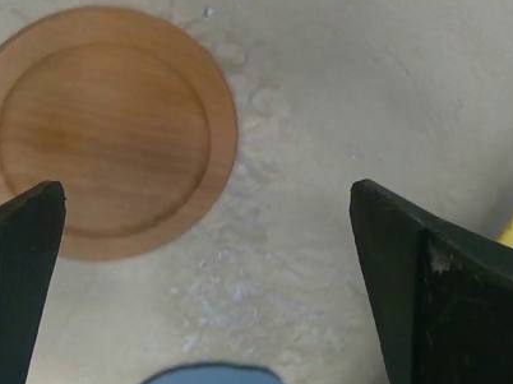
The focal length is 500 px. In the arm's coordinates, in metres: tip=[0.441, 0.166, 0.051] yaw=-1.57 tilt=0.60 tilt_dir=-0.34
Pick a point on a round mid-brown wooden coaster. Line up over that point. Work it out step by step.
Round mid-brown wooden coaster: pixel (100, 134)
Spot straight below the gripper: (189, 156)
Offset right in the picture ≈ -0.030 m
Offset up in the picture ≈ 0.010 m
Picture right, in the arm's axes = (cos(yaw), sin(yaw)) = (cos(-1.57), sin(-1.57)) = (0.001, -1.000)
Picture up, in the arm's axes = (-sin(yaw), cos(yaw)) = (1.000, 0.001)
Move = offset right · picture right + offset up · picture up = -0.030 · (0.001, -1.000) + 0.010 · (1.000, 0.001) = (0.010, 0.030) m
New position = tip + move = (0.441, 0.166) + (0.010, 0.030) = (0.451, 0.196) m
Length of the move = √(0.010² + 0.030²) = 0.032 m
Lined up already (within 0.02 m)? 0.032 ≥ 0.02, so no
